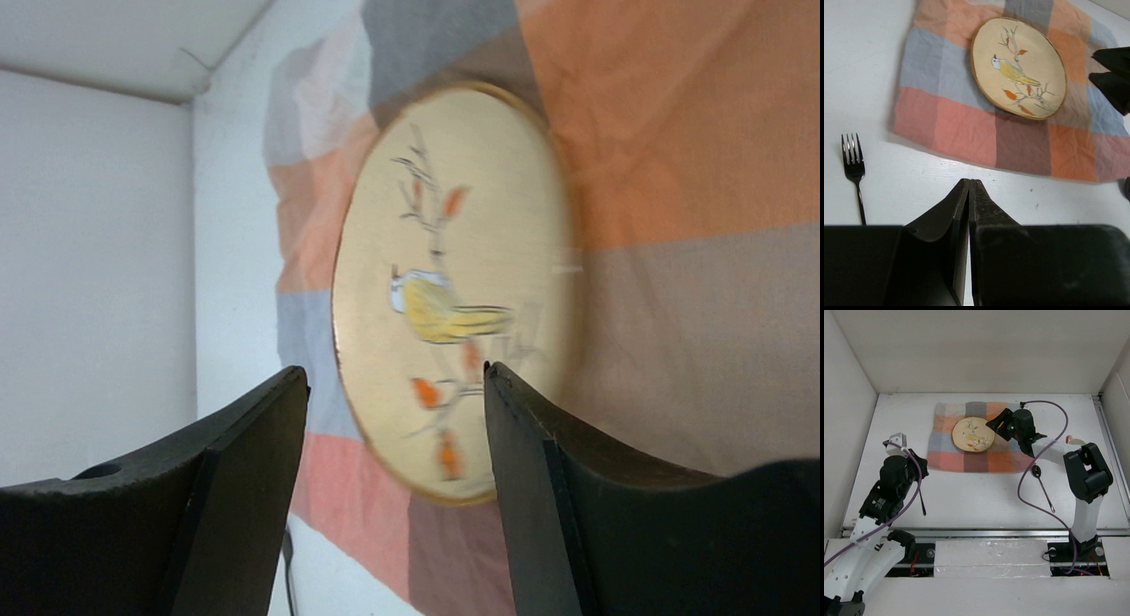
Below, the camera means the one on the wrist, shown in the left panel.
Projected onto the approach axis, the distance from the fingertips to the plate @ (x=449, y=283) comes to 9.9 cm.
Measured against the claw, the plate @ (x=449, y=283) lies right.
